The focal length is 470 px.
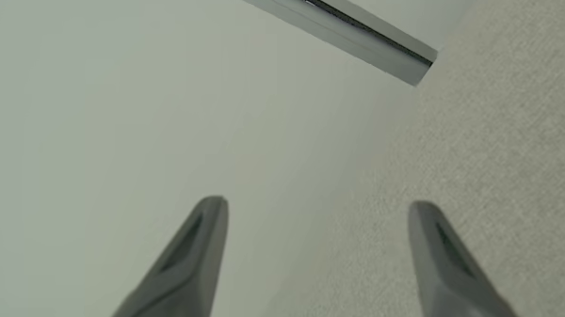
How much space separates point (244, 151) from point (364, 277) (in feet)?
1.598

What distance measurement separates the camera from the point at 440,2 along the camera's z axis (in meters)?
0.631

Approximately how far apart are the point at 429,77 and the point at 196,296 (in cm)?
34.8

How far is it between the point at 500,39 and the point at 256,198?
0.599 metres

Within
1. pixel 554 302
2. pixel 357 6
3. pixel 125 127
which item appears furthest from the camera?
pixel 125 127

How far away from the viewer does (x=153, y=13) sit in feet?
2.203

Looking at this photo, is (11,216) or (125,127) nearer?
(125,127)

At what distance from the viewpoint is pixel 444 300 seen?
76mm

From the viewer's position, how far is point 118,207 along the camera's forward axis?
871 mm

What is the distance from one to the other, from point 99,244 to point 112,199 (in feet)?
0.404

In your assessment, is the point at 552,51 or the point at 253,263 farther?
the point at 253,263

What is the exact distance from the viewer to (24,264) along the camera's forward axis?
974 mm

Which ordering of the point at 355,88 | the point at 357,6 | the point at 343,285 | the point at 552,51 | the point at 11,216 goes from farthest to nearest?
the point at 11,216, the point at 355,88, the point at 357,6, the point at 343,285, the point at 552,51

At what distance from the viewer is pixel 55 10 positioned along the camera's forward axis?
2.228 ft

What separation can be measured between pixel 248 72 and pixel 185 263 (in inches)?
25.12

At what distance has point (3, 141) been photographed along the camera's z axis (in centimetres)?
80.8

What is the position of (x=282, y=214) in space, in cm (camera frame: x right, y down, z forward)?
(0.0, 10.6, 85.6)

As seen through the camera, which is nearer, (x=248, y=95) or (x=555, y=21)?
(x=555, y=21)

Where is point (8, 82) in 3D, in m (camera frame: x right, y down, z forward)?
(-0.420, -0.117, 0.746)

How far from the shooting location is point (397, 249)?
29.5 cm

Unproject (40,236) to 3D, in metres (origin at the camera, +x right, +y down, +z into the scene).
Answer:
(-0.474, 0.154, 0.928)

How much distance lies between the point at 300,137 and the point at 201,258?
26.71 inches

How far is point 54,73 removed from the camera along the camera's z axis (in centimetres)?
73.3
